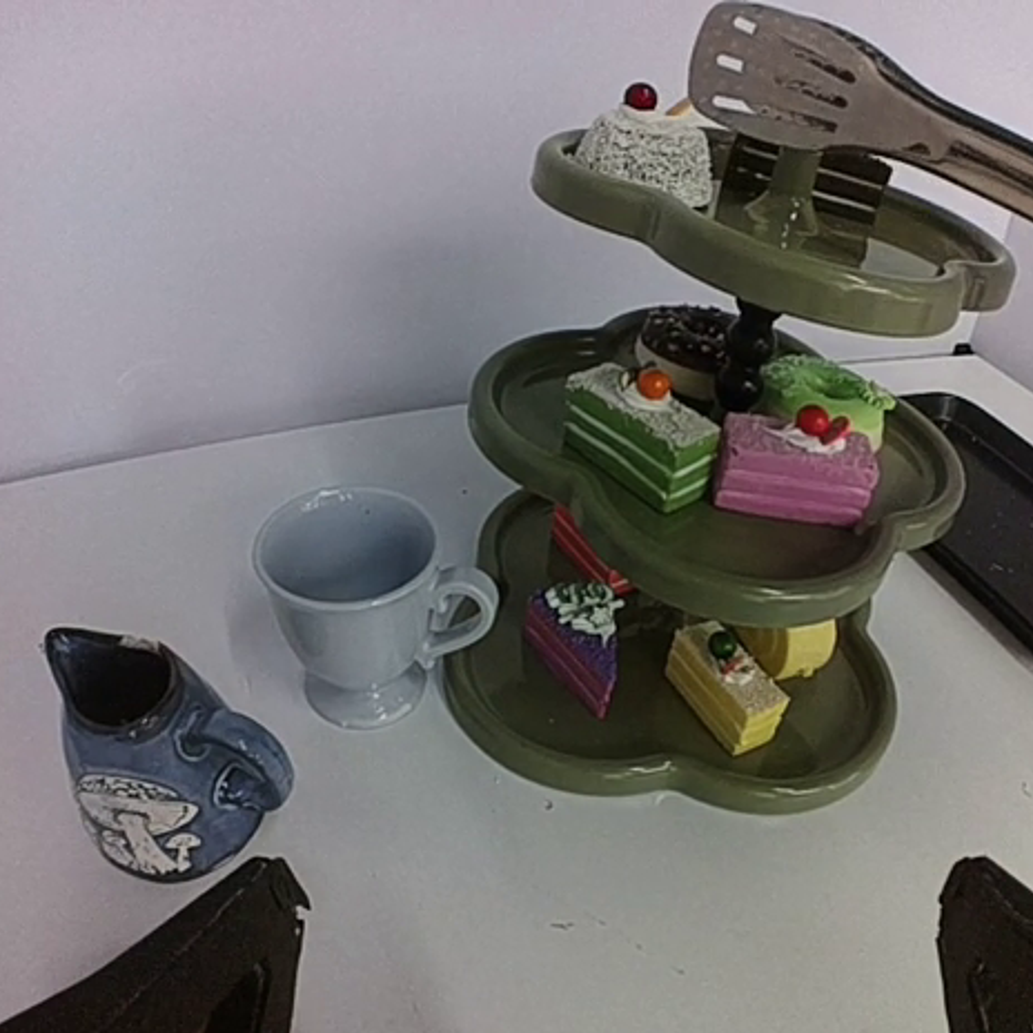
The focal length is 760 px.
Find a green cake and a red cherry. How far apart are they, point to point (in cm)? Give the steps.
Green cake: at (642, 439), depth ≈ 30.0 cm
Red cherry: at (637, 99), depth ≈ 26.4 cm
Gap in the image plane ≈ 13.2 cm
Depth gap = 30.0 - 26.4 = 3.6 cm
Total distance = √(gap in the image plane² + depth gap²) = √(13.2² + 3.6²) = 13.7 cm
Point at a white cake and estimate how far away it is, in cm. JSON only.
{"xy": [637, 145], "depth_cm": 25.6}
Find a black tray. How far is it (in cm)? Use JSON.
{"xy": [1014, 551], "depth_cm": 56.1}
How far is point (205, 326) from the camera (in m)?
0.491
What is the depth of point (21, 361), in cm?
42.7
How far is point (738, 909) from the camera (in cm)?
30.4
